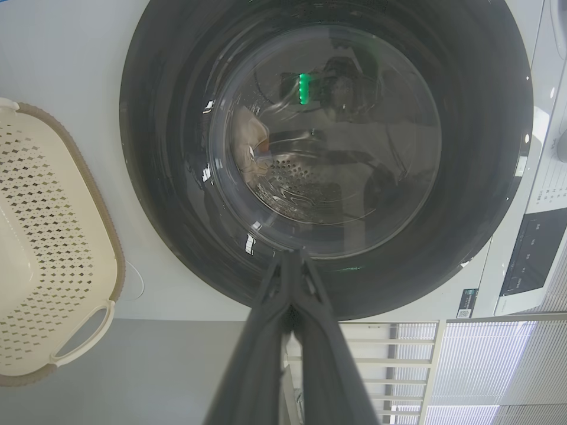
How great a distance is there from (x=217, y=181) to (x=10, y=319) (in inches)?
13.30

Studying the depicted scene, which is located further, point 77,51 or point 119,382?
point 119,382

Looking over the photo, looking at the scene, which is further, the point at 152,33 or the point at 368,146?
the point at 368,146

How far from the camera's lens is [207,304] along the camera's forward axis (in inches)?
20.06

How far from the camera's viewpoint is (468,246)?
1.133 feet

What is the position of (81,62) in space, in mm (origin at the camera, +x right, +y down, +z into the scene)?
(-246, -183, 343)

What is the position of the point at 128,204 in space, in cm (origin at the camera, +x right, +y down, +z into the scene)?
(-23.0, -1.2, 43.2)

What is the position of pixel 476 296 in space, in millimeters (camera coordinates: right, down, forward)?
(305, 133, 434)

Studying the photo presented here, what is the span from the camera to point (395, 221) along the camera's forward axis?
375mm

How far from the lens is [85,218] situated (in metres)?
0.422

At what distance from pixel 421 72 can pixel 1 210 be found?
581 mm

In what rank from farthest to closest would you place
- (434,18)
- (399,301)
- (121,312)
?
1. (121,312)
2. (399,301)
3. (434,18)

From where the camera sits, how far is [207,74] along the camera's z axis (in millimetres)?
317

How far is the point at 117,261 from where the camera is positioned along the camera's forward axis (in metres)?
0.443

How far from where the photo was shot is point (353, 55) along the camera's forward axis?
1.037 ft

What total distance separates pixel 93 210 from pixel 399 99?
441mm

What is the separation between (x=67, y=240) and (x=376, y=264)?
453 mm

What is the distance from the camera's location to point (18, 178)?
39.1 cm

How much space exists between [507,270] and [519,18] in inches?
13.19

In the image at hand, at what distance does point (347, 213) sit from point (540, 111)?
25.9cm

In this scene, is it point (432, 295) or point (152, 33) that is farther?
point (432, 295)

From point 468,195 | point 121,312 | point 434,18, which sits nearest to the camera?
point 434,18

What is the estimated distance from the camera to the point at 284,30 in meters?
0.306
